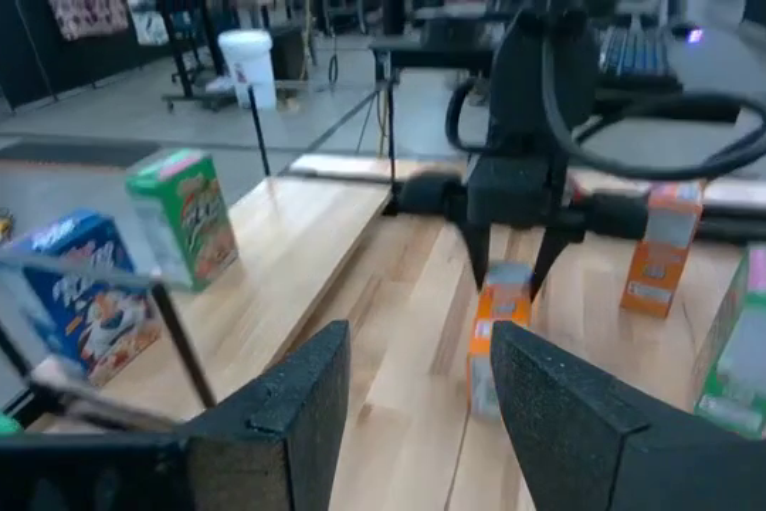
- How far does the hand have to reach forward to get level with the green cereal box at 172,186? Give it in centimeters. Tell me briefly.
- 30.6 centimetres more.
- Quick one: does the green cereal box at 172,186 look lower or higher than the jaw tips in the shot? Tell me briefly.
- In the shot, the green cereal box at 172,186 appears higher than the jaw tips.
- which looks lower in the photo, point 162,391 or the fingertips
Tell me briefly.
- Point 162,391 is lower in the photo.
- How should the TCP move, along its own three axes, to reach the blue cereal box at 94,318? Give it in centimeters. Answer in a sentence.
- Shift 22.9 centimetres left, 10.6 centimetres down and 21.4 centimetres forward.
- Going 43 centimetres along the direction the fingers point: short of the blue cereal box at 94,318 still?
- No.
